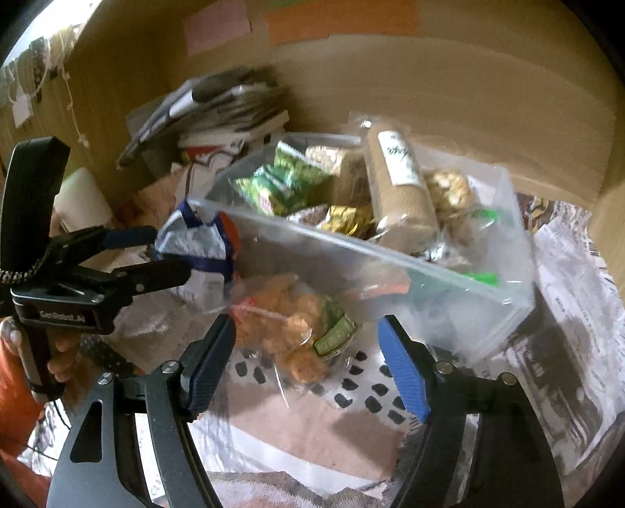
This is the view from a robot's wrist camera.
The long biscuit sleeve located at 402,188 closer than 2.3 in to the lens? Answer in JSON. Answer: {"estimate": false}
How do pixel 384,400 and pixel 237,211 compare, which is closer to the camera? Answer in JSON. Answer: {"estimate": "pixel 384,400"}
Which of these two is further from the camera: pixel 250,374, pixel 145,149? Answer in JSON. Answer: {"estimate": "pixel 145,149"}
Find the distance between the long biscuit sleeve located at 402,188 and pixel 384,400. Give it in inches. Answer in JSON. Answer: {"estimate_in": 5.1}
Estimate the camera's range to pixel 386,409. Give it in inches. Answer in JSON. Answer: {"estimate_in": 4.6}
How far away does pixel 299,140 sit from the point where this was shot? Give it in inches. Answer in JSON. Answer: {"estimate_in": 10.9}
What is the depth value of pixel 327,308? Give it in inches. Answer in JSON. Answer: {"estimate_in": 5.4}
